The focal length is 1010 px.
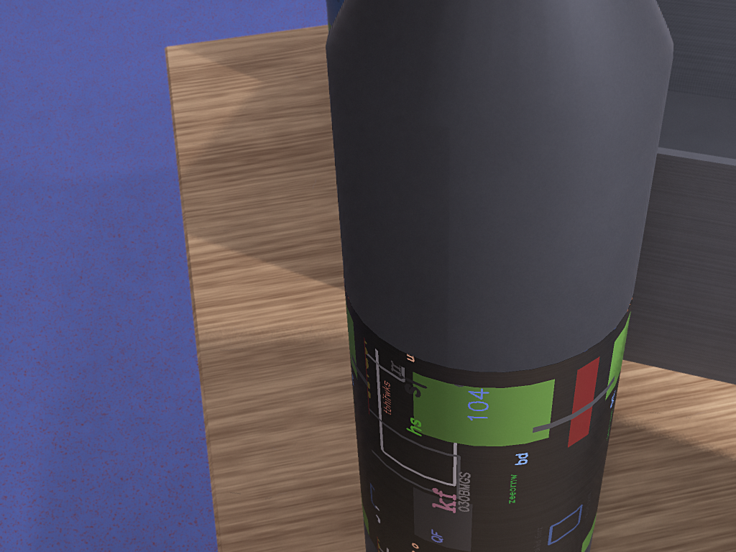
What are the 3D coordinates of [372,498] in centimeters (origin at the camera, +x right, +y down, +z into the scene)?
(0.2, 7.7, 35.1)

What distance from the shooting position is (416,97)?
0.756ft

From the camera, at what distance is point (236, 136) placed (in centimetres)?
66.0

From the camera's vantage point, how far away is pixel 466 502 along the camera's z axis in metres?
0.316

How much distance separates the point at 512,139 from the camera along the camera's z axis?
22.8 centimetres

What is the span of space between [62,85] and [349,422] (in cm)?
191.6

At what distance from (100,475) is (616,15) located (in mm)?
1274

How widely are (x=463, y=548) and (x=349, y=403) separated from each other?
0.507 feet

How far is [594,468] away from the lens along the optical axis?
32.9 centimetres

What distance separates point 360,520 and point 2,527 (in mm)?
1040

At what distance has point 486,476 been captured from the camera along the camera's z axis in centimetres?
30.6

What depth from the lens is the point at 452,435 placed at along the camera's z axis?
0.974 feet

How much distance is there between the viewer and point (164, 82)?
219.5 cm

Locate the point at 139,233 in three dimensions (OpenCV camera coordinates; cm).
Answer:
(-40.5, -7.6, 179.2)

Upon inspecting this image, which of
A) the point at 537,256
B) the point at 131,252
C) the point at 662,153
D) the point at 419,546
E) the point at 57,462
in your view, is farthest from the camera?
the point at 131,252

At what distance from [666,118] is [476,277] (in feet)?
1.431

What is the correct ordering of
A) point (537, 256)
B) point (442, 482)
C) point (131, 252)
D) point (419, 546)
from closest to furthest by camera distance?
point (537, 256) < point (442, 482) < point (419, 546) < point (131, 252)

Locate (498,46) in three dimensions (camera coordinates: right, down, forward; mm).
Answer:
(29, -50, 222)

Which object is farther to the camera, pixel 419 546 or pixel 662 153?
pixel 662 153

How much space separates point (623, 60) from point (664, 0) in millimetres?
442

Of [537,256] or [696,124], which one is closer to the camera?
[537,256]

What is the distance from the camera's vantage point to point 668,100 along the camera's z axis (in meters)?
0.664

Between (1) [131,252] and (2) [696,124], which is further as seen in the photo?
(1) [131,252]
